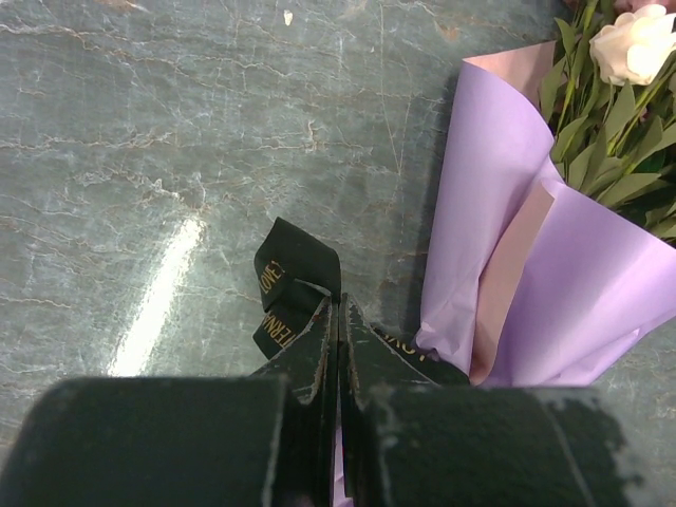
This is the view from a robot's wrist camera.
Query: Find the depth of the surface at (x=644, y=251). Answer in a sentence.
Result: The surface at (x=644, y=251) lies at roughly 216 mm from the camera.
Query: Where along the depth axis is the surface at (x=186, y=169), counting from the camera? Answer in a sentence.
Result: From where the picture was taken, the surface at (x=186, y=169) is about 276 mm away.
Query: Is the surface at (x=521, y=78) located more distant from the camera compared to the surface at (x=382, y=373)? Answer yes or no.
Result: Yes.
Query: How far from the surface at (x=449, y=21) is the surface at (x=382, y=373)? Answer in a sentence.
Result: The real-world distance between the surface at (x=382, y=373) and the surface at (x=449, y=21) is approximately 325 mm.
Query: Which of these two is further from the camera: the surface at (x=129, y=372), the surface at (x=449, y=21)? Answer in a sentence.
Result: Of the surface at (x=129, y=372) and the surface at (x=449, y=21), the more distant from the viewpoint is the surface at (x=449, y=21).
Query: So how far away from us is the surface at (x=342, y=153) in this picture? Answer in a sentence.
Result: The estimated depth of the surface at (x=342, y=153) from the camera is 303 mm.
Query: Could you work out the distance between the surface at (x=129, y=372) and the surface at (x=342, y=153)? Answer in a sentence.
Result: From the surface at (x=129, y=372) to the surface at (x=342, y=153) it is 209 mm.
